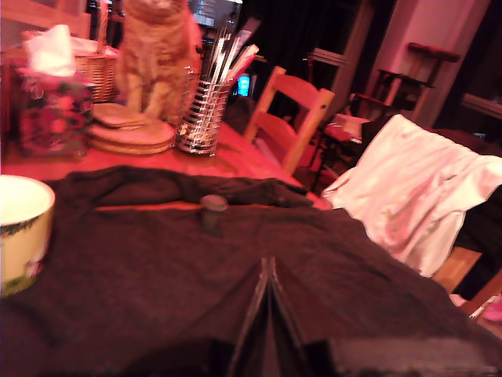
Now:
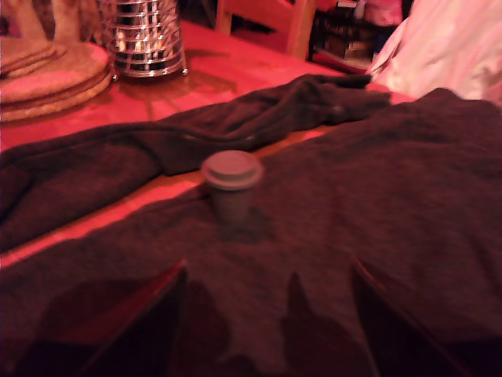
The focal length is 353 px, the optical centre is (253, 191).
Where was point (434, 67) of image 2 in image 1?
[362, 200]
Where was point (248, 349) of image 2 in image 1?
[194, 263]
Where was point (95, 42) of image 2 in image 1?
[168, 122]
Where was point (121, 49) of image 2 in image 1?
[182, 133]
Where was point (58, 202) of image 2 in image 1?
[133, 194]
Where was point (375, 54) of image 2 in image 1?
hidden
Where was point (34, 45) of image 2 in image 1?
[138, 117]
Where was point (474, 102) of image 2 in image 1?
[354, 220]
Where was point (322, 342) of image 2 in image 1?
[222, 271]
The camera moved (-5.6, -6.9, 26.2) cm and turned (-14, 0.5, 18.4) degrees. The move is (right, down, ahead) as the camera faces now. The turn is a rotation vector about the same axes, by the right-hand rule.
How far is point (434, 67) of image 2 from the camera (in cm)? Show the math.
Same point in image 1: (362, 200)
Lens distortion: small
Without the rotation = (362, 200) rotated by (14, -0.5, -18.4) degrees = (346, 78)
Parallax in x = 346 − 434 = -88 px
Pixels from centre = 346 − 253 = 93 px
Depth = (focal length × move right − pixels from centre × move ahead) / parallax = (353 × (-5.6) − 93 × 26.2) / (-88) = (-1976.8 − 2436.6) / (-88) = -4413.4 / (-88) = 50.2 cm
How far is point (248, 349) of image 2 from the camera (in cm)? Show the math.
Same point in image 1: (194, 263)
Lens distortion: small
Without the rotation = (194, 263) rotated by (14, -0.5, -18.4) degrees = (204, 192)
Parallax in y = 192 − 349 = -157 px
Pixels from centre = 192 − 191 = 1 px
Depth = (focal length × move down − pixels from centre × move ahead) / parallax = (353 × (-6.9) − 1 × 26.2) / (-157) = (-2435.7 − 26.2) / (-157) = -2461.9 / (-157) = 15.7 cm
